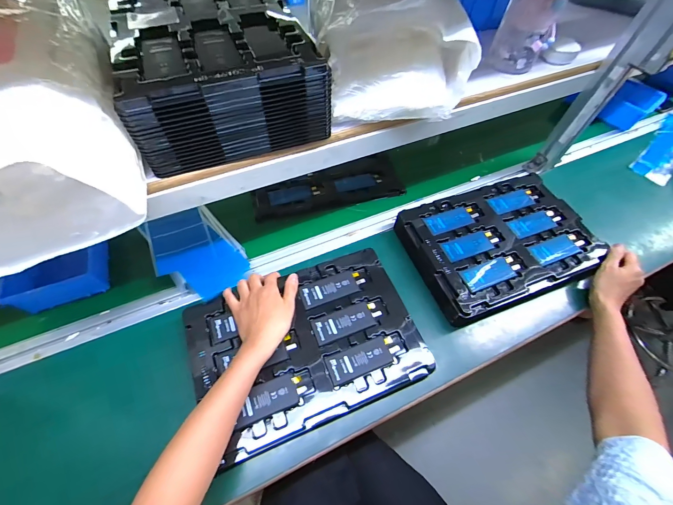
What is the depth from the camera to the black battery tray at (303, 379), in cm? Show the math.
Edges: (195, 395), (402, 299)
Real span across the line of sight ≈ 34.9 cm
Span in the image = √((402 - 195)² + (395 - 299)²) = 228 px
Focal length ≈ 310 px
Depth = focal length · real span / span in the image = 310 · 34.9 / 228 = 47.5 cm
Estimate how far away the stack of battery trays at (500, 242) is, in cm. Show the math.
Edges: (420, 276), (575, 212)
Real span across the line of sight ≈ 31.7 cm
Span in the image = √((575 - 420)² + (276 - 212)²) = 168 px
Depth = focal length · real span / span in the image = 310 · 31.7 / 168 = 58.5 cm
